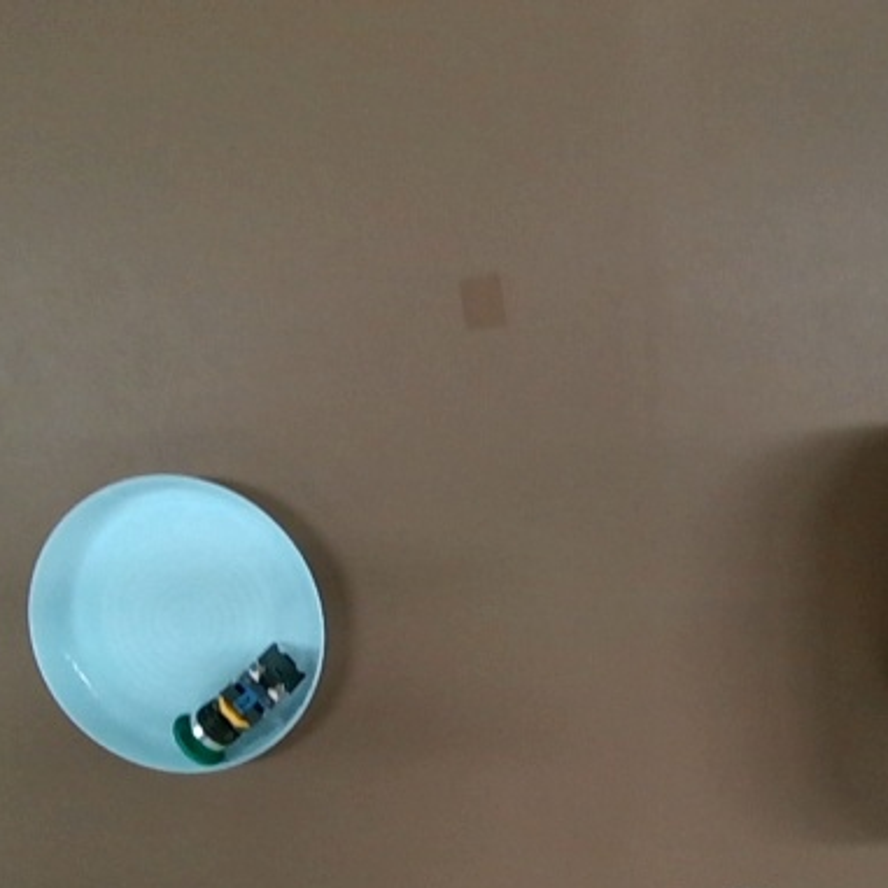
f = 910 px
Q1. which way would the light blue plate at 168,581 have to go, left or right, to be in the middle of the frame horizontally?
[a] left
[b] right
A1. [b] right

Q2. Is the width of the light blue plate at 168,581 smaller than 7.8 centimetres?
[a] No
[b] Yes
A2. [a] No

